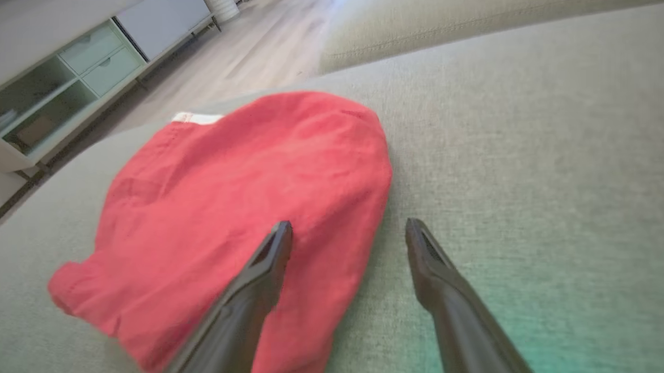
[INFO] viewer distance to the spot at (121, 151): 0.38 m
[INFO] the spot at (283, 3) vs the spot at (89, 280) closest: the spot at (89, 280)
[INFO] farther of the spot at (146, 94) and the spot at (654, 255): the spot at (146, 94)
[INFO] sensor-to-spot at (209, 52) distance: 2.29 m
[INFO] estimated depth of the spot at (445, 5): 0.40 m
